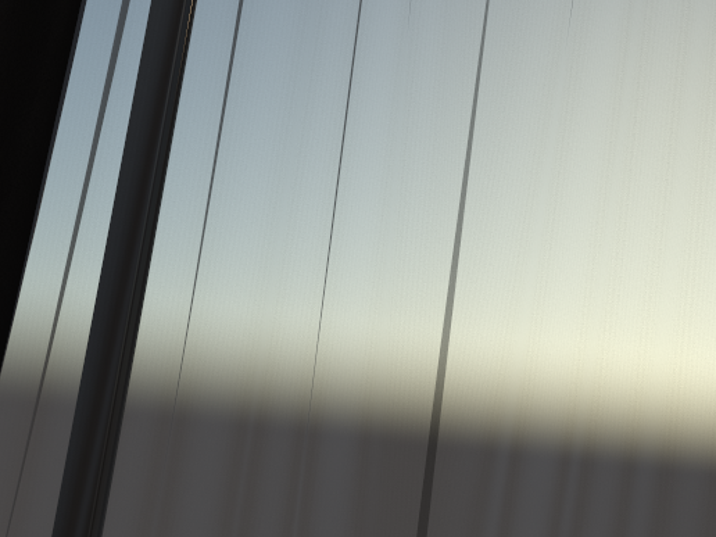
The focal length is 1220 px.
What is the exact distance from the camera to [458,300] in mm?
2013

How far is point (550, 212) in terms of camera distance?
192cm

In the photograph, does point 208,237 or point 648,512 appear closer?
point 648,512

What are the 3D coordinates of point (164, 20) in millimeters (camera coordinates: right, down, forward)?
(-357, -466, 2373)

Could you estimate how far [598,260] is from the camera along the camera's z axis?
1972 mm

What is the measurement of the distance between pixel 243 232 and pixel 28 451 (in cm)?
52

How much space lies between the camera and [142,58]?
2.35 metres

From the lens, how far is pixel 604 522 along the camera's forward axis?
188 cm

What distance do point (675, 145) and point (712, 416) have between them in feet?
1.49

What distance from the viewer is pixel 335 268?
6.79ft

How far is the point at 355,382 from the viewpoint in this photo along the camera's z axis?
208 centimetres

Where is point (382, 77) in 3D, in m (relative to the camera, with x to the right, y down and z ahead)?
(0.04, -0.34, 2.16)

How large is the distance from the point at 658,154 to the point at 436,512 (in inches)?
26.8

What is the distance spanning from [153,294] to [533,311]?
0.72 m

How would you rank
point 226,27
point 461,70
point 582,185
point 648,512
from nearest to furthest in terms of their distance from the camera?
point 648,512 < point 582,185 < point 461,70 < point 226,27

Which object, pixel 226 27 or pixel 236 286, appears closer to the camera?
pixel 236 286

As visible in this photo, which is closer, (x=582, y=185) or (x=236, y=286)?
(x=582, y=185)

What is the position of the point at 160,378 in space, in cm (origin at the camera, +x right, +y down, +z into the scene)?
(-34, 19, 225)

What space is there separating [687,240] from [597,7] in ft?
1.40

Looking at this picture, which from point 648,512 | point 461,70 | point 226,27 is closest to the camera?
point 648,512

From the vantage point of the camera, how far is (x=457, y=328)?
2.01 meters

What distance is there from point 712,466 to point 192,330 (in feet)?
2.96

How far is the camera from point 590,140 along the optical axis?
197 centimetres
